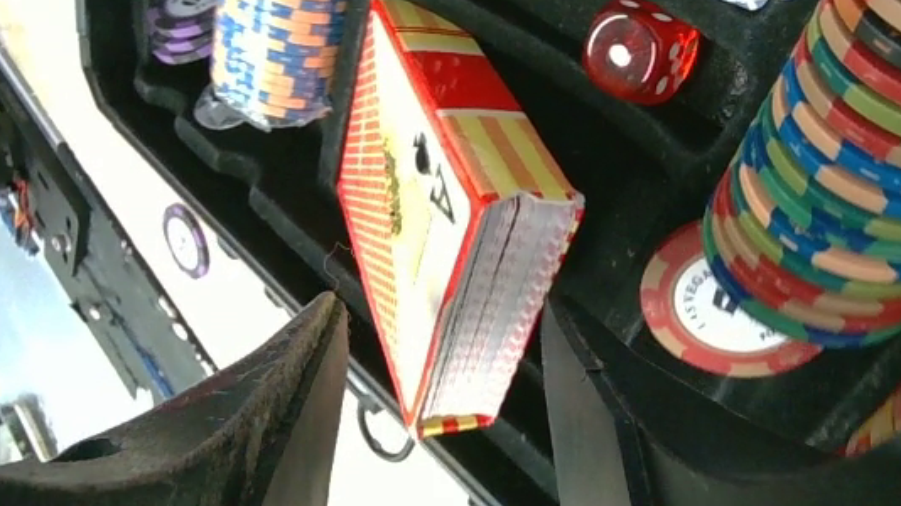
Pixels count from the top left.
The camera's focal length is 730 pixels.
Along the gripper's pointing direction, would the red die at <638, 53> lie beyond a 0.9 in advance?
yes

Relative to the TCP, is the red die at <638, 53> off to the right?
yes

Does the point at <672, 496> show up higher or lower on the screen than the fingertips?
lower

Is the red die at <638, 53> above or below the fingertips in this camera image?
above

